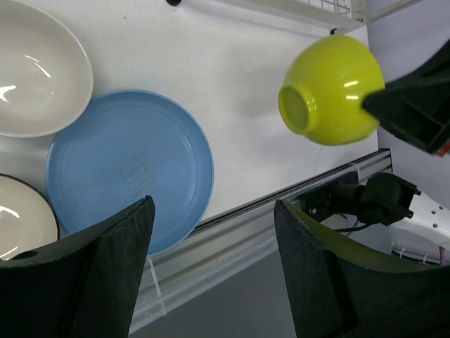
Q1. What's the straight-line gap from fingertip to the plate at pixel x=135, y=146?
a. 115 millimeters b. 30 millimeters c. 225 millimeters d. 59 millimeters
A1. c. 225 millimeters

